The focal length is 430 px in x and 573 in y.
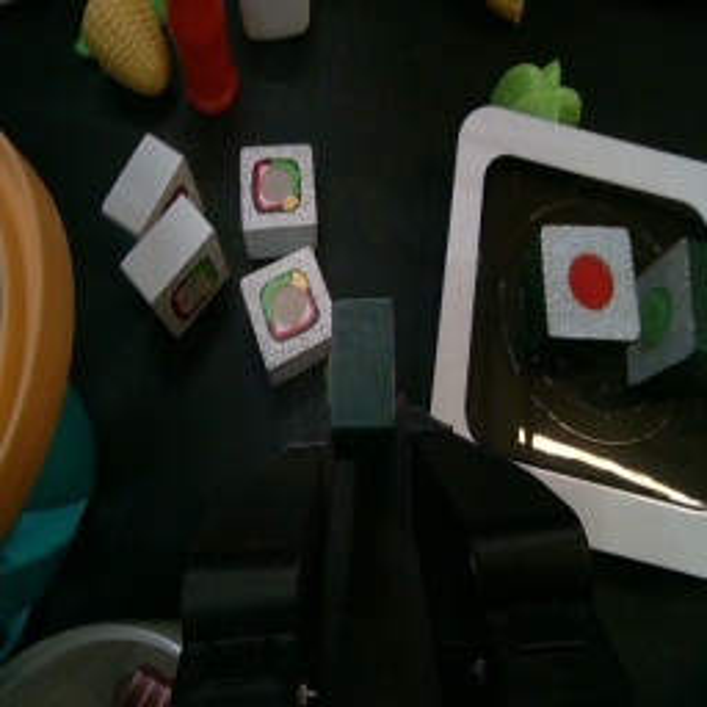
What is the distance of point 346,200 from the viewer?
0.787 ft

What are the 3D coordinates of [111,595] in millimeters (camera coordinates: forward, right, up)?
(193, -110, -81)

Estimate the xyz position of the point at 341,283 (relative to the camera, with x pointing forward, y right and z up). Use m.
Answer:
(0.229, -0.007, 0.029)

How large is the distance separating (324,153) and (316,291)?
75 millimetres

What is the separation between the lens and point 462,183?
0.695 ft

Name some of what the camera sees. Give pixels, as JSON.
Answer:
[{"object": "white sushi", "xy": [584, 285]}, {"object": "stove", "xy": [484, 330]}, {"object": "basket", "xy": [26, 330]}]

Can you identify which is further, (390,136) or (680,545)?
(390,136)

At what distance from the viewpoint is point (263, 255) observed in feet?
0.75

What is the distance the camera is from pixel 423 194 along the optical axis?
0.797ft

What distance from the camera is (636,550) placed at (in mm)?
178

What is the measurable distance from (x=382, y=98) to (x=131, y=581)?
234mm

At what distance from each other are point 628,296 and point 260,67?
0.718ft

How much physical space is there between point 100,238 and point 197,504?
0.12m

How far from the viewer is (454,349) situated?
192 millimetres

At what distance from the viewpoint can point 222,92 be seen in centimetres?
24.7

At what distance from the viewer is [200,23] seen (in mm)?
211
